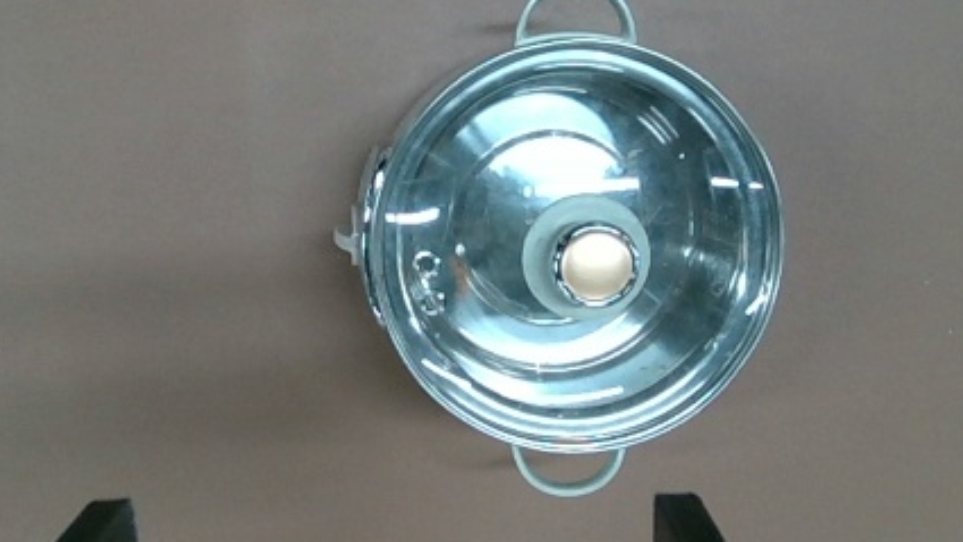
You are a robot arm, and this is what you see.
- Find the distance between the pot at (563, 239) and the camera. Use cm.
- 47.3 cm
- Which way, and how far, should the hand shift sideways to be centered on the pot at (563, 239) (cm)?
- 7.2 cm right
